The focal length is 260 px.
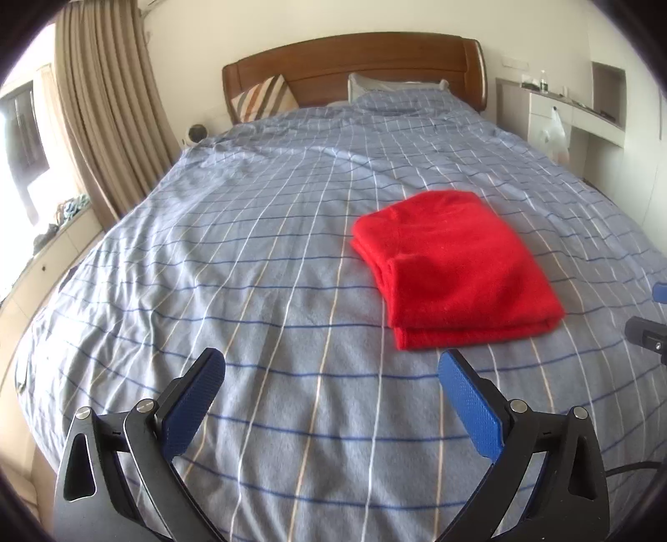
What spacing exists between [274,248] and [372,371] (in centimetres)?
22.0

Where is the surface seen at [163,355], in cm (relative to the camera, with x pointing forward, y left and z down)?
(23.6, 18.8, 8.8)

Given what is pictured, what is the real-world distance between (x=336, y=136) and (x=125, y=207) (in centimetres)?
160.1

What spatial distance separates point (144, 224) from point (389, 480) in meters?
0.695

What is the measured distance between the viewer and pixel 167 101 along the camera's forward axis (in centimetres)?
149.9

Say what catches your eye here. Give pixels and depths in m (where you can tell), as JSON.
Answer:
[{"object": "pillow", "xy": [386, 85], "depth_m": 1.188}, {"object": "window", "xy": [22, 153]}, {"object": "red knitted garment", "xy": [454, 267], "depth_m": 0.225}, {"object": "wooden headboard", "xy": [354, 62], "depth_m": 1.195}, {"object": "striped cushion", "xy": [262, 100], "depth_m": 1.336}, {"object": "blue checked bedspread", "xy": [250, 258], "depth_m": 0.338}]

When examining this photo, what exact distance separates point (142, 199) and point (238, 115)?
38.72 inches

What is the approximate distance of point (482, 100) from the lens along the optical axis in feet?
3.957

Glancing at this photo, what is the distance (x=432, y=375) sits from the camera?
7.26 inches

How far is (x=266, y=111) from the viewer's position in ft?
4.491

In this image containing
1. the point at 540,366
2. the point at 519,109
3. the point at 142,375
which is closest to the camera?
the point at 540,366

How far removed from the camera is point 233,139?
0.960 meters

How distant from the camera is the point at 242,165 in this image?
0.728m

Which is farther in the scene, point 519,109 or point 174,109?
point 174,109

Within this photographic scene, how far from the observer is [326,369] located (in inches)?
8.07

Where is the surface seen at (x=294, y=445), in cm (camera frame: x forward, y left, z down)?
(15.8, 2.7, 12.4)

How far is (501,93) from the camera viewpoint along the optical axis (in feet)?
3.871

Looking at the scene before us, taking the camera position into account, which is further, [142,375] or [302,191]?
[302,191]
